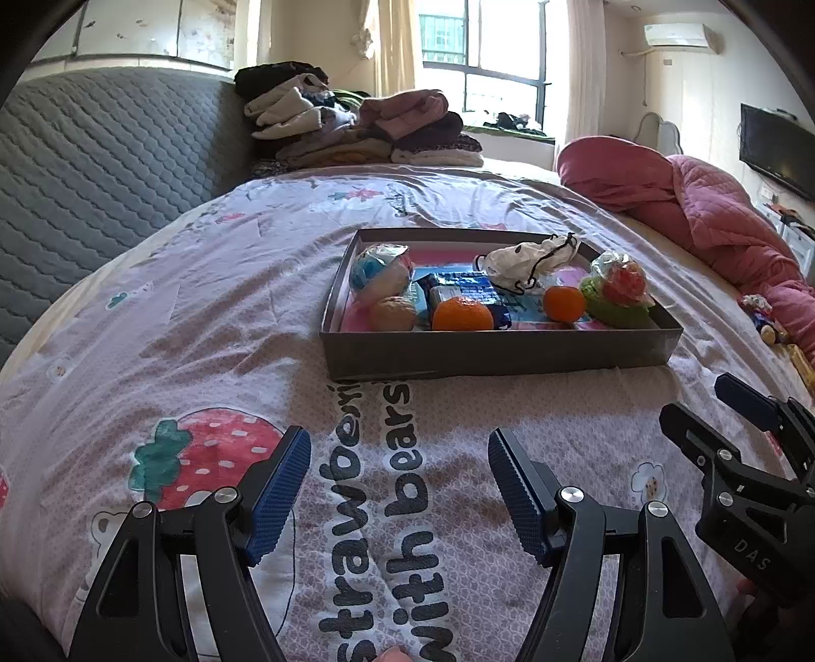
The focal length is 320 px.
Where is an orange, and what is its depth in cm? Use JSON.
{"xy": [459, 313], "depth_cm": 20.0}
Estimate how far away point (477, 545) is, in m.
0.119
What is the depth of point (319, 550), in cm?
11.4
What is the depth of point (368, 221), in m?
0.457
